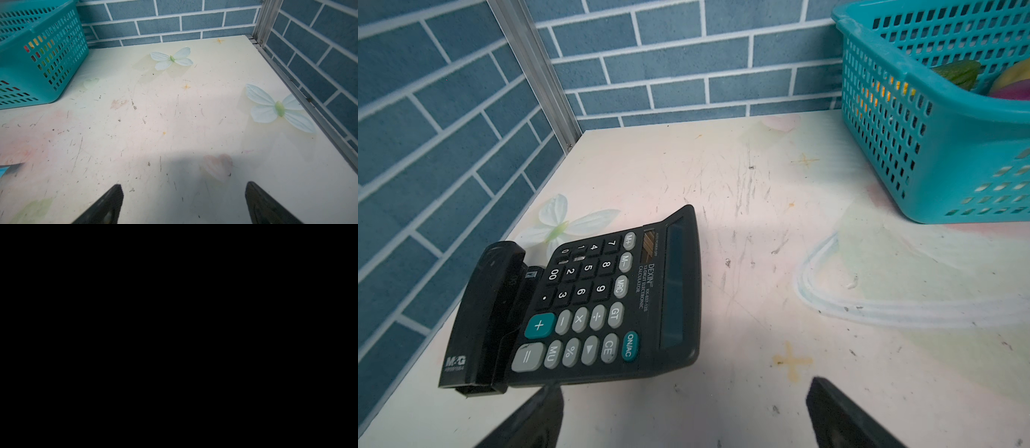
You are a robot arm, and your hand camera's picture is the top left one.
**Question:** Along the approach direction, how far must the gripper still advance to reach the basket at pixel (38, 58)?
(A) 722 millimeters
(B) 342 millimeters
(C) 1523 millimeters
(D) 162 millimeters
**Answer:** D

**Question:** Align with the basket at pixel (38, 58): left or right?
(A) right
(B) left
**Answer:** B

